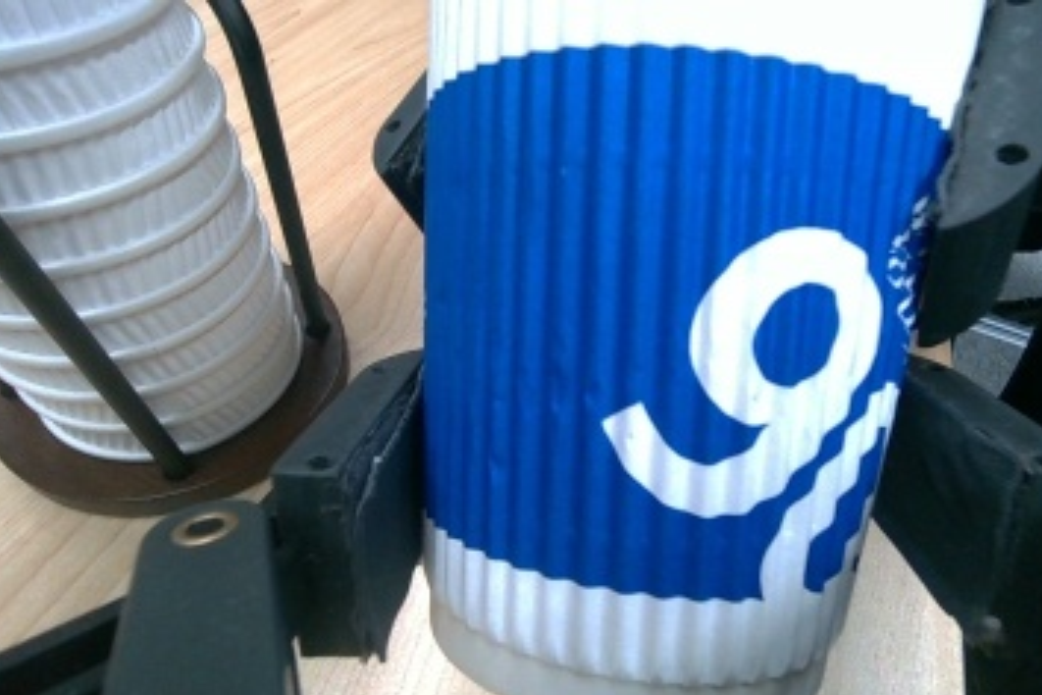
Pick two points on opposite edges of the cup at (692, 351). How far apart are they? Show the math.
Physical size ≈ 5.3 cm
Endpoints: (426, 348), (905, 355)
Apparent size = √((905 − 426)² + (355 − 348)²) = 479 px
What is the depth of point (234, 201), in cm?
16.2
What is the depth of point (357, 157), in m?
0.315
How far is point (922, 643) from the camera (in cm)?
19.0
